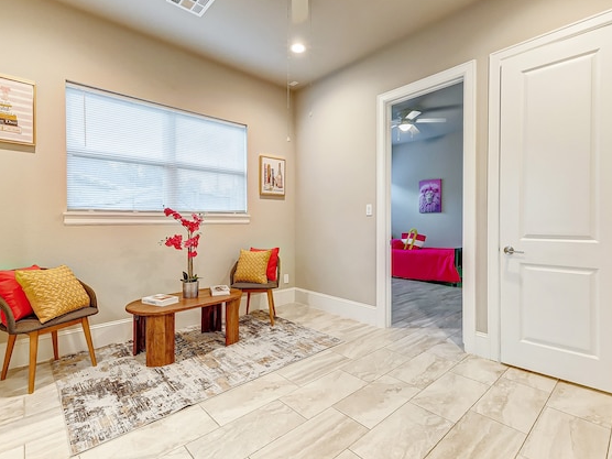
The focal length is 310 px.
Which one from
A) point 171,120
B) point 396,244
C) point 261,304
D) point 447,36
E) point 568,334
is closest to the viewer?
point 568,334

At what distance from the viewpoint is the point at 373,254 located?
339cm

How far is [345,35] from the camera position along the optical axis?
9.91ft

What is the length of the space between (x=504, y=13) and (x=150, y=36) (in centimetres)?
320

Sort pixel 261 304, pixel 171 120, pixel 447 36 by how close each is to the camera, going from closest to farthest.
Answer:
pixel 447 36
pixel 171 120
pixel 261 304

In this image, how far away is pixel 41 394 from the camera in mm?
2083

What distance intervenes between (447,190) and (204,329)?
19.9ft

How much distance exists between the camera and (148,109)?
10.4ft

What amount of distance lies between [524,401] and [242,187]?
11.0ft

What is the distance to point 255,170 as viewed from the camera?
3975mm

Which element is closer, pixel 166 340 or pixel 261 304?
pixel 166 340

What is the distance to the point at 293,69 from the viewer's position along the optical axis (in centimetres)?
372

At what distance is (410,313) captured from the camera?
3872mm

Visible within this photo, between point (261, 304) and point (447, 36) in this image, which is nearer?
point (447, 36)

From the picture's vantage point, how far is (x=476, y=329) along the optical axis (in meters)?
2.58

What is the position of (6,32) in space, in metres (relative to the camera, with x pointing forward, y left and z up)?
(2.44, 2.31, 1.52)

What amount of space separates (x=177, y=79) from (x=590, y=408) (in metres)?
4.33

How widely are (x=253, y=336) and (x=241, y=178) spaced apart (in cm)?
190

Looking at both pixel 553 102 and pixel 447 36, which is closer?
pixel 553 102

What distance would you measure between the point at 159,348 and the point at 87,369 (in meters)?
0.55

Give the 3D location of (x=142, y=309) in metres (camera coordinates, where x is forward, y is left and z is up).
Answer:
(2.46, 1.27, -0.63)

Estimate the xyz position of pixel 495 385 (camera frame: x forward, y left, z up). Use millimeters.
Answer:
(2102, -1306, -1073)

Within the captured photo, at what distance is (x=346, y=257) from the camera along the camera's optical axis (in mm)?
3708
